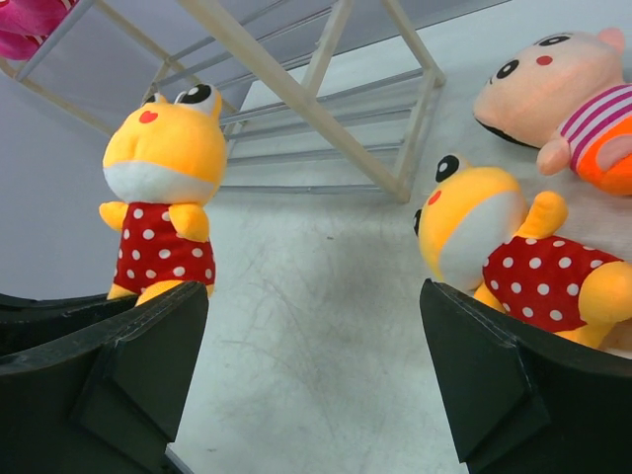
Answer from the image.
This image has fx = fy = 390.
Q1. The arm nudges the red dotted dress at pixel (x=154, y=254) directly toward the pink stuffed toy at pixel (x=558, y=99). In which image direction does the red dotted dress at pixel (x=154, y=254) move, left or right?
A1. right

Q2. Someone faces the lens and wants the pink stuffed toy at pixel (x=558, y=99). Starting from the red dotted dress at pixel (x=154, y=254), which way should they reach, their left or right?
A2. left

